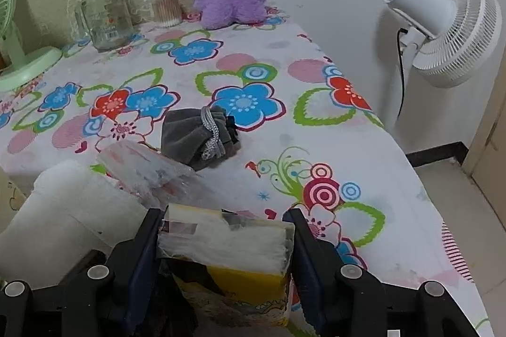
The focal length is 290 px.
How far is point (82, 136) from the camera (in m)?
0.298
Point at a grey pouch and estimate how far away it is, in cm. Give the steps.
Pixel: (200, 135)
Endpoints: (160, 142), (238, 133)
Size in the image = sqrt((238 - 160)^2 + (142 - 133)^2) = 79 px
Physical size: about 6.2 cm
Distance = focal length * physical size / size in the image = 290 * 6.2 / 79 = 22.8 cm
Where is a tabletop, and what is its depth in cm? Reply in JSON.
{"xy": [273, 83], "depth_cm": 32.2}
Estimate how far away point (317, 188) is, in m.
0.205
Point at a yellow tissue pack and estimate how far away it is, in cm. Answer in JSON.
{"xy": [231, 253], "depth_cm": 9.0}
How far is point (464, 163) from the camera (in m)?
0.975
